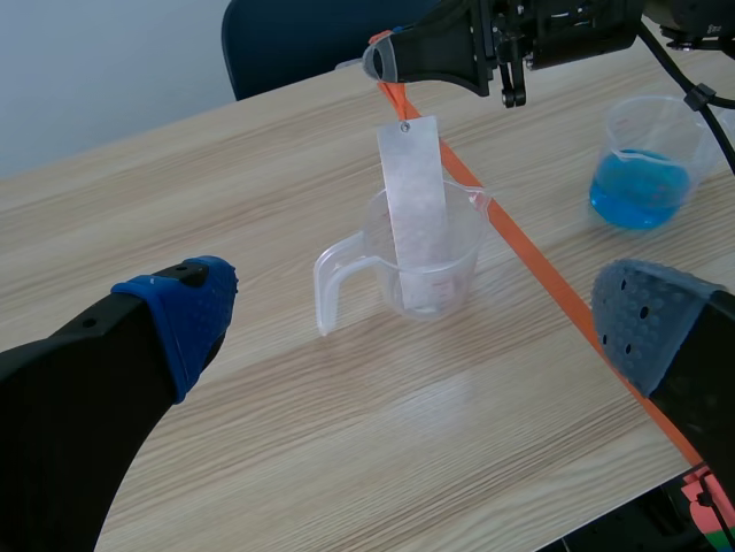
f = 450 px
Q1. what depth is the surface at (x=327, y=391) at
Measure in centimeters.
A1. About 34.7 centimeters

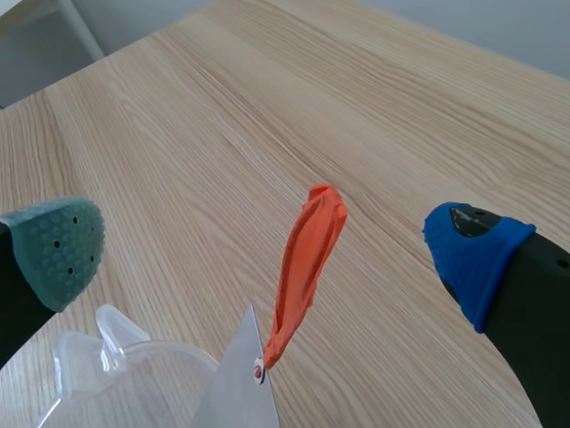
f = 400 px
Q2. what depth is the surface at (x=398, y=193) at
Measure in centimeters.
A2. About 30.4 centimeters

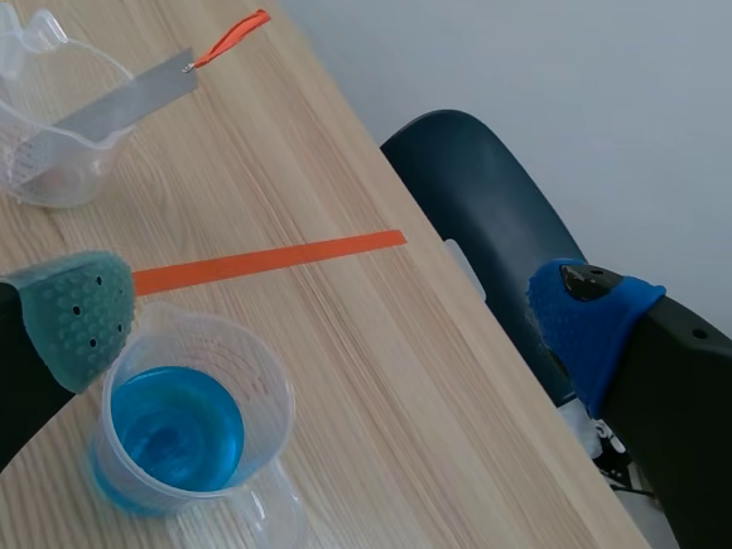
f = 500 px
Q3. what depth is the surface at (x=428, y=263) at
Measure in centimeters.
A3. About 57.8 centimeters

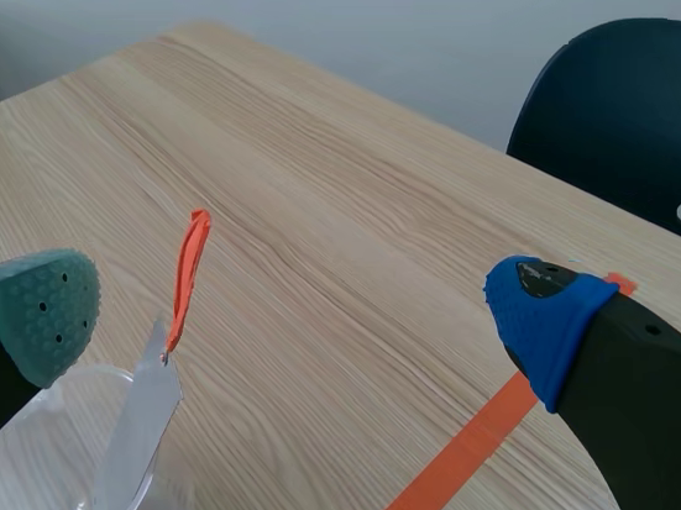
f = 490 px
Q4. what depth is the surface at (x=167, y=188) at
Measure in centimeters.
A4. About 45.7 centimeters

